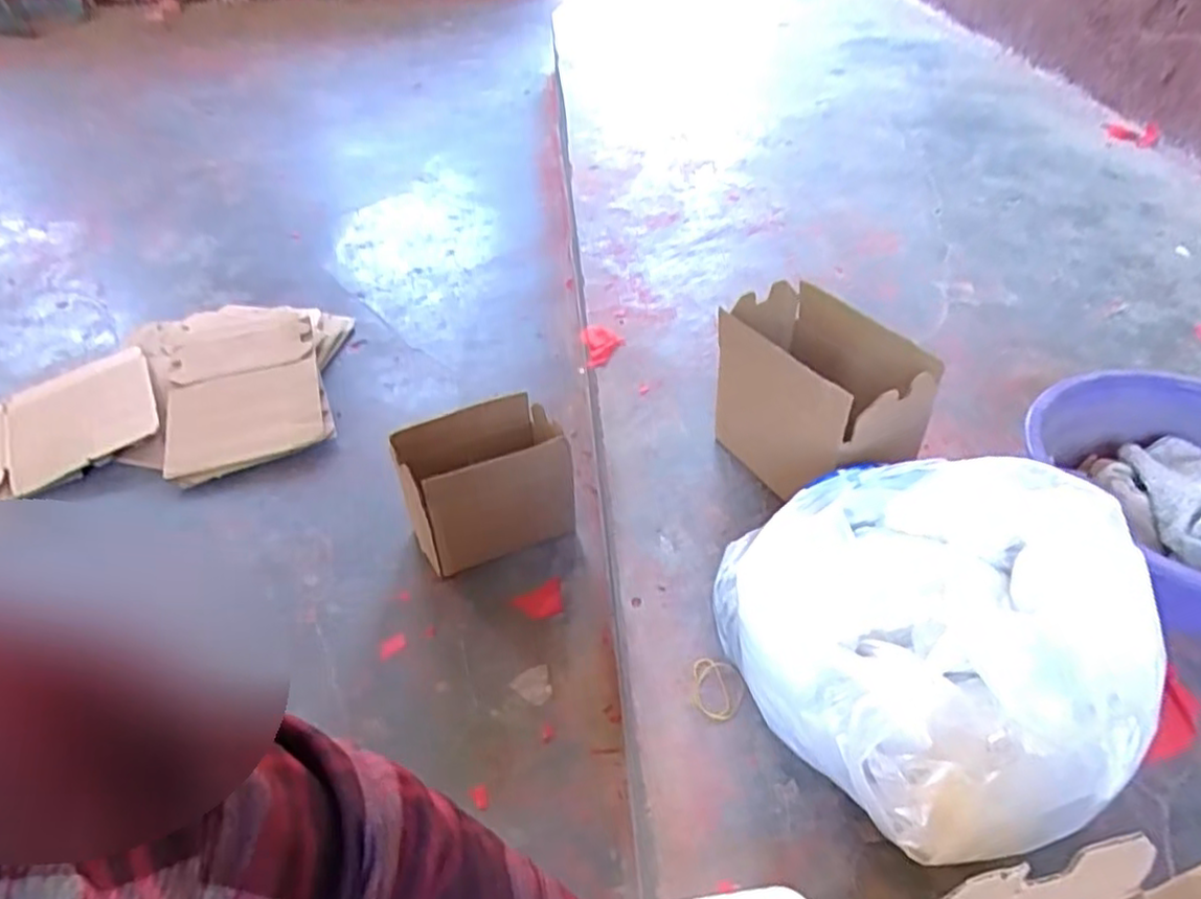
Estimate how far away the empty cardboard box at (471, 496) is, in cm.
94.3
